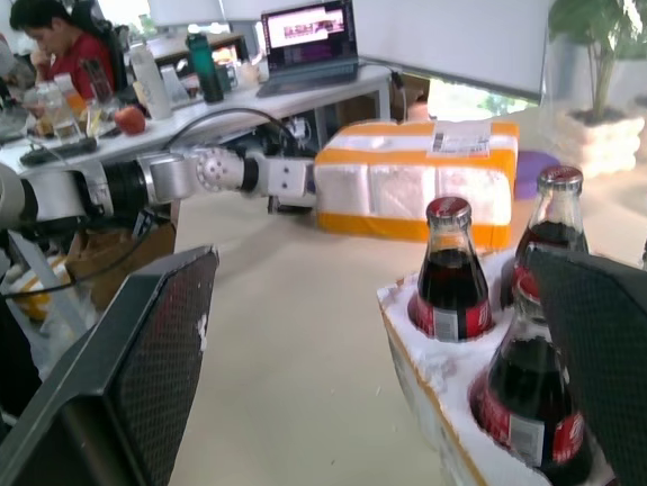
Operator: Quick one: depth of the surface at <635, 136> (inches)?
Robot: about 23.6 inches
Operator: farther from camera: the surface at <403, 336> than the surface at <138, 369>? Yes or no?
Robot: yes
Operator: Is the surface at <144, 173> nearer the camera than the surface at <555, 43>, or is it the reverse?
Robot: the surface at <144, 173>
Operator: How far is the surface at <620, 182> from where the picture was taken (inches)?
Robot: about 23.7 inches
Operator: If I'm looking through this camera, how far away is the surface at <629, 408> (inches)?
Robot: about 2.8 inches
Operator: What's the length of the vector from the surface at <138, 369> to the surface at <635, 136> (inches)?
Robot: about 28.2 inches
